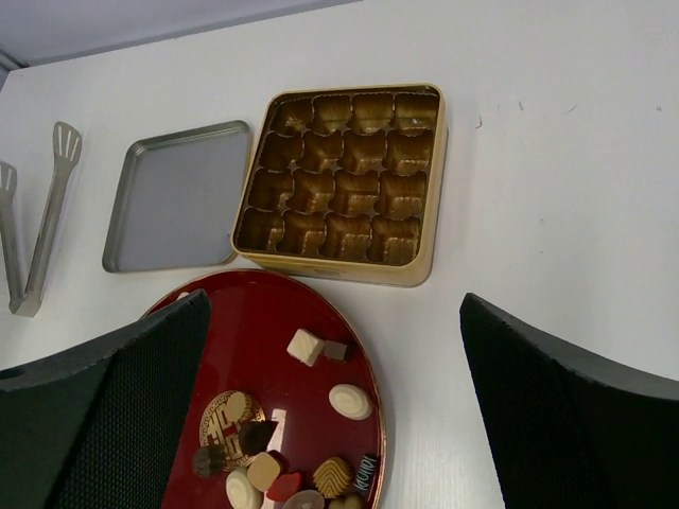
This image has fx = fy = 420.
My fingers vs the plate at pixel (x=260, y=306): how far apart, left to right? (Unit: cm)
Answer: 7.9 centimeters left
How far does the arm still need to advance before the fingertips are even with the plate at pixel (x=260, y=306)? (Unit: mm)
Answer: approx. 145 millimeters
